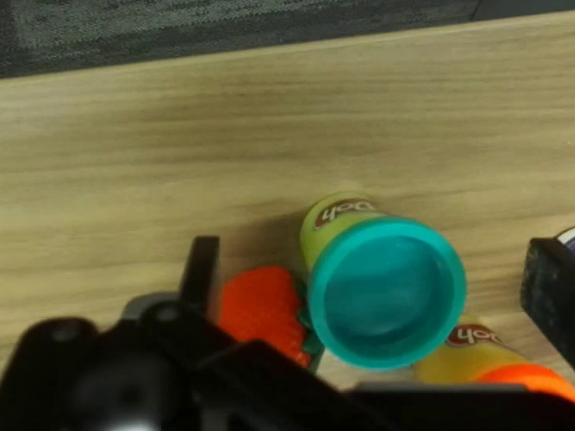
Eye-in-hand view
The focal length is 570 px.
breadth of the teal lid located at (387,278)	0.050 m
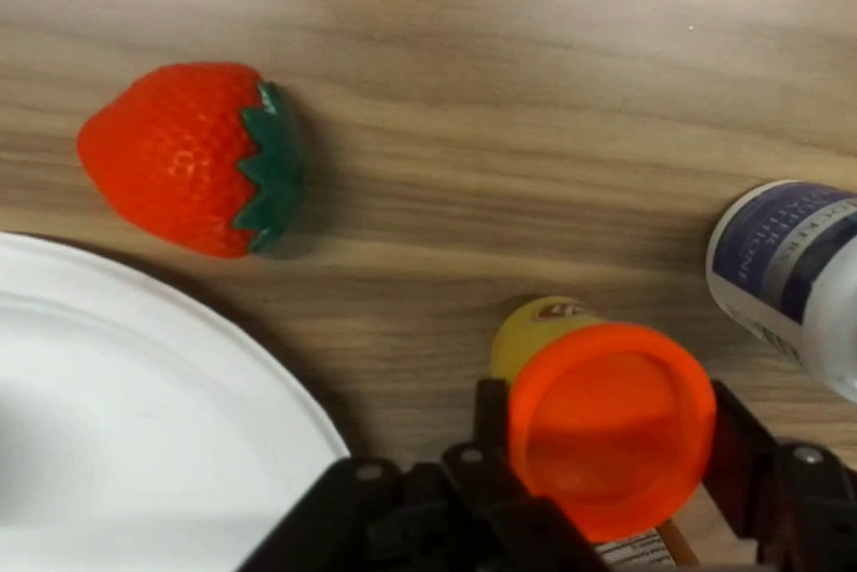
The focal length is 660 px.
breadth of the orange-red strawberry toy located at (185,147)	0.044 m
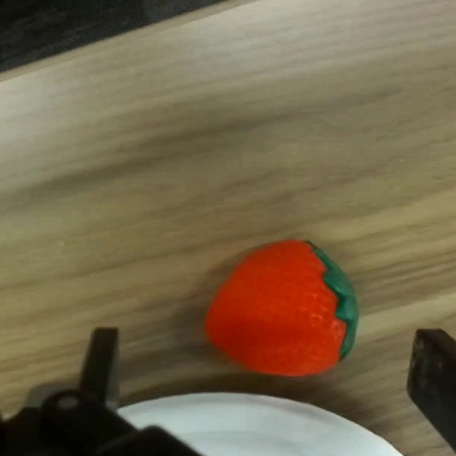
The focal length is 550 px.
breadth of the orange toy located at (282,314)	0.044 m
